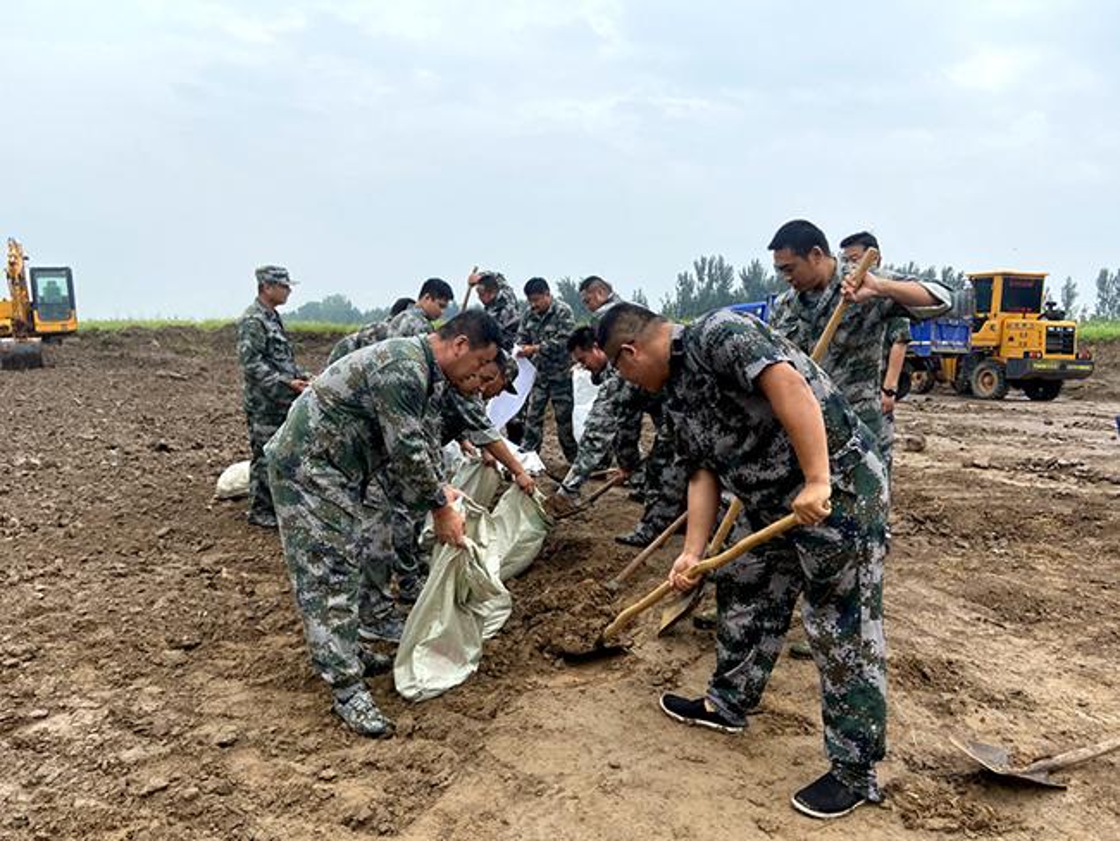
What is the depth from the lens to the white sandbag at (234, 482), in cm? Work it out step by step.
Edges: (233, 463), (233, 499)
Actual span parallel to the image plane: about 27.2 cm
Span in pixels = 499 - 463 = 36 px
Focal length: about 840 px
Distance = focal length * actual span / span in pixels = 840 * 27.2 / 36 = 634.7 cm
